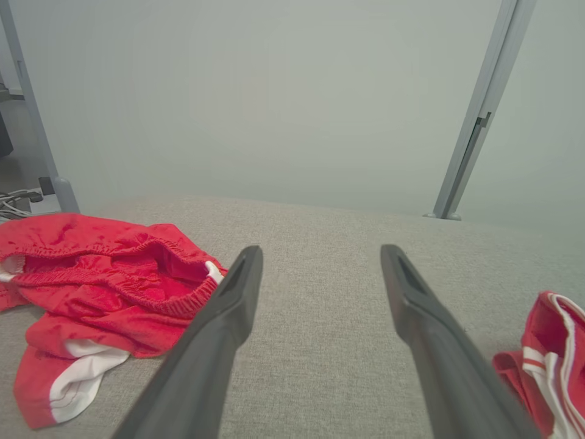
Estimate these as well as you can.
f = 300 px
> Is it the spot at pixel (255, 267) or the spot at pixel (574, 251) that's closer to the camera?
spot at pixel (255, 267)
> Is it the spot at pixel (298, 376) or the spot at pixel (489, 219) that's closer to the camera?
spot at pixel (298, 376)
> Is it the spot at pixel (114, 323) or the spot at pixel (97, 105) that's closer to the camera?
spot at pixel (114, 323)
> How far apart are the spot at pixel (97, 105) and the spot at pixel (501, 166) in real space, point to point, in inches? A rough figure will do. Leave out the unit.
39
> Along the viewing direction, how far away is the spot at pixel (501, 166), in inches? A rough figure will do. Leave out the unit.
28
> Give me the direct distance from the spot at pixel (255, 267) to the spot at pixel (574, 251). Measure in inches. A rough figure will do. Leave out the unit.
20
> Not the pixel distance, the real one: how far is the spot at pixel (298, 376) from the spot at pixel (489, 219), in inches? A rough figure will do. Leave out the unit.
31
